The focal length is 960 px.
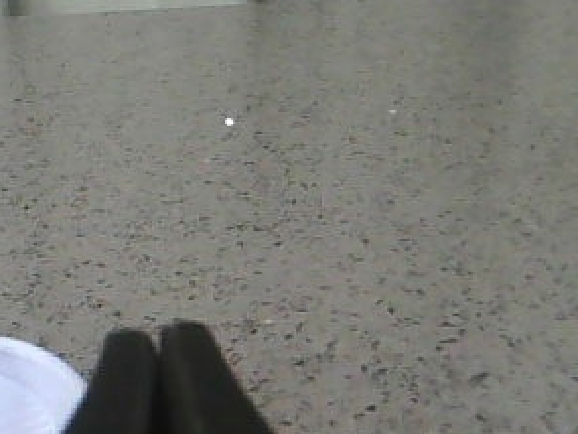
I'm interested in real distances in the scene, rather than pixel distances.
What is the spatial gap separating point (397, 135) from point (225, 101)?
3.55 inches

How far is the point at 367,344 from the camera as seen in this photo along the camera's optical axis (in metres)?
0.286

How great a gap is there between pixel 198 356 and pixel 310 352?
0.588ft

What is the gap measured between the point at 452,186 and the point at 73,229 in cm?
14.3

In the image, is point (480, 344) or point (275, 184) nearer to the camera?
point (480, 344)

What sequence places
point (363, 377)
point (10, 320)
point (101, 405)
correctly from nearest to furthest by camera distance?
point (101, 405) < point (363, 377) < point (10, 320)

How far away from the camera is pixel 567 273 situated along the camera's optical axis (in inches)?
12.54

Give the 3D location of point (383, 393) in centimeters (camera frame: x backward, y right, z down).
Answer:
(-26.6, 2.4, 4.6)

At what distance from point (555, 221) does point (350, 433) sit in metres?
0.132

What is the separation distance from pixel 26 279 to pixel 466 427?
151 millimetres

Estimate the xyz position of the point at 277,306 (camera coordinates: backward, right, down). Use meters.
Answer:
(-0.303, -0.004, 0.028)

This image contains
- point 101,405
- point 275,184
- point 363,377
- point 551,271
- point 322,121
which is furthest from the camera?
point 322,121

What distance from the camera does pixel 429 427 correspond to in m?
0.255

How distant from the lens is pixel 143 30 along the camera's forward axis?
57.8 centimetres

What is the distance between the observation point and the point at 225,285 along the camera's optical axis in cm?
31.5

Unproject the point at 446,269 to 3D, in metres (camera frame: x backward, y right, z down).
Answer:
(-0.321, 0.050, 0.016)

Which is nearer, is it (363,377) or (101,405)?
(101,405)

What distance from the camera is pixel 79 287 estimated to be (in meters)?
0.316

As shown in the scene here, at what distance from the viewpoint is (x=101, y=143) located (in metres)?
0.424

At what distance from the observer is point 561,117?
0.429 m

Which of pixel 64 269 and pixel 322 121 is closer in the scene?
pixel 64 269

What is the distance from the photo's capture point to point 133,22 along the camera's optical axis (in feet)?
1.943

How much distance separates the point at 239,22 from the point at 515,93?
19.0cm
